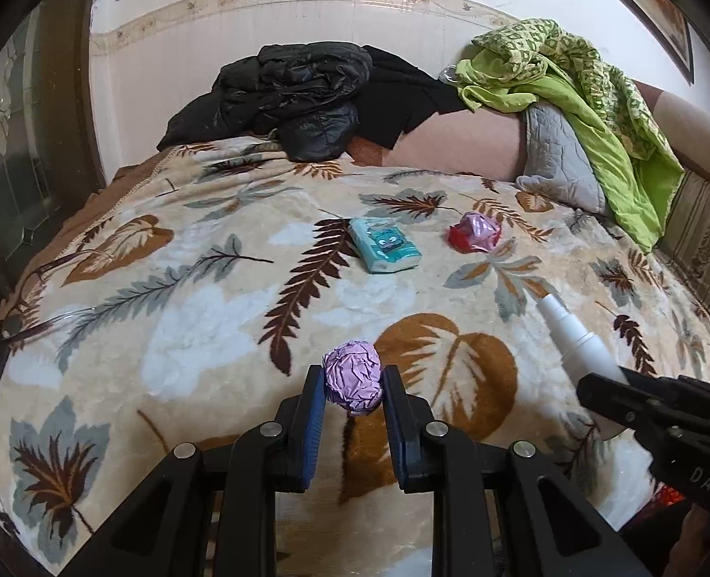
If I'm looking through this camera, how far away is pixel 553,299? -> 0.15 m.
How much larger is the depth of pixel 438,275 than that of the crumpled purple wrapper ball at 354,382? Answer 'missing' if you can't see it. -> 0.18 m.
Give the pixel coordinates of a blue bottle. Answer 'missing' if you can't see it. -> missing
